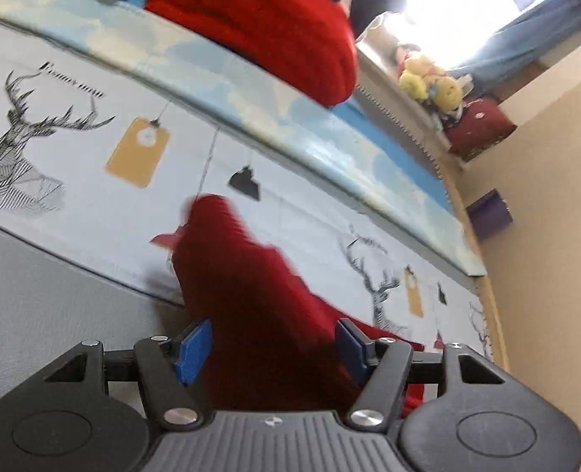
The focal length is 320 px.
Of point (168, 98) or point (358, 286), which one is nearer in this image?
point (168, 98)

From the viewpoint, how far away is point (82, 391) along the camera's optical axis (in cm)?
6.0

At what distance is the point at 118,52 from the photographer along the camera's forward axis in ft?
1.37

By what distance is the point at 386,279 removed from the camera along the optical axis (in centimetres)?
62.3

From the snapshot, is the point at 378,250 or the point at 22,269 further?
the point at 378,250

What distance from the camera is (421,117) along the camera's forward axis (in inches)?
52.27

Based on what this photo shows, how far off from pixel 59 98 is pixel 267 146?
0.37 m

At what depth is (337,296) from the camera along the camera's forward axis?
49.4cm

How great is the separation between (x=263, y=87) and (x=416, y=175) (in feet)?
2.35

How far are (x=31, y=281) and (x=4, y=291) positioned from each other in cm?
3.0

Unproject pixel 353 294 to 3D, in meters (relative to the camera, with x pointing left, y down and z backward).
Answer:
(-0.106, 0.098, -0.525)

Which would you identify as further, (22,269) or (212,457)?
(22,269)

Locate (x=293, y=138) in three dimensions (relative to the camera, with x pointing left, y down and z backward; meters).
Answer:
(-0.007, -0.198, -0.629)

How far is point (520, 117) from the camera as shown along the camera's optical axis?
4.145 feet

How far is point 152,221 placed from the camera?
1.124ft

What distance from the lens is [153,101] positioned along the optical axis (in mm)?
434

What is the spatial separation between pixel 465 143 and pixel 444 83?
0.32 m
